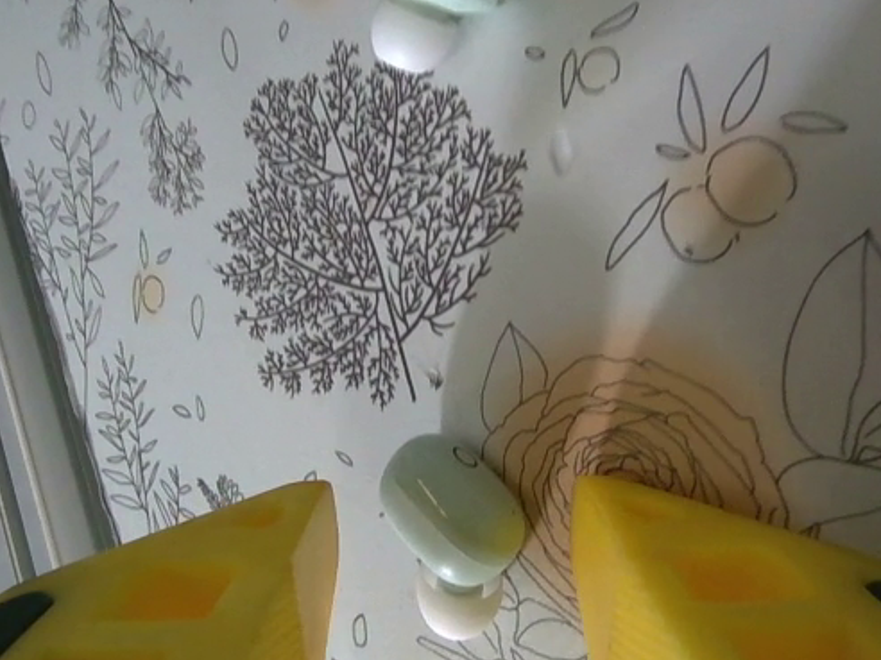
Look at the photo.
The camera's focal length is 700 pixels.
(1) Width across the pale mint earbud @ [453, 514], please. Give it in m.
Solution: Just about 0.016 meters.
(2) How much length does the pale mint earbud @ [453, 514] have (m)?
Solution: It's about 0.028 meters long.
